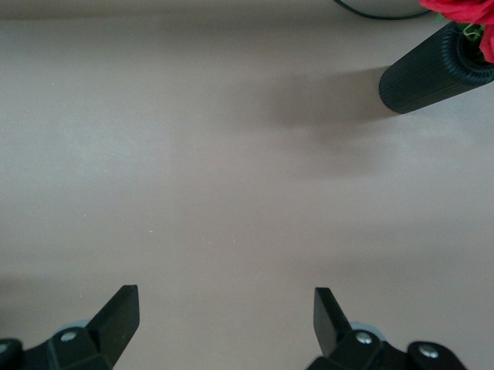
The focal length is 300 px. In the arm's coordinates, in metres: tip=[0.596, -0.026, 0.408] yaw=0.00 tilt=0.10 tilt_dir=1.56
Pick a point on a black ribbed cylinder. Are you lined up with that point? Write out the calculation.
Black ribbed cylinder: at (436, 71)
Where the gripper would land: (241, 214)
Error right in the image ≈ 0.271 m
Error up in the image ≈ 0.209 m
Image right, in the arm's axes = (cos(yaw), sin(yaw)) = (cos(0.00), sin(0.00)) = (1.000, 0.000)
Image up, in the arm's axes = (-sin(yaw), cos(yaw)) = (0.000, 1.000)
Move = error right × image right + error up × image up = 0.271 × (1.000, 0.000) + 0.209 × (0.000, 1.000) = (0.271, 0.209) m
Target = tip + move = (0.596, -0.026) + (0.271, 0.209) = (0.867, 0.183) m
Length of the move = √(0.271² + 0.209²) = 0.342 m
Lined up (within 0.02 m)? 0.342 ≥ 0.02, so no
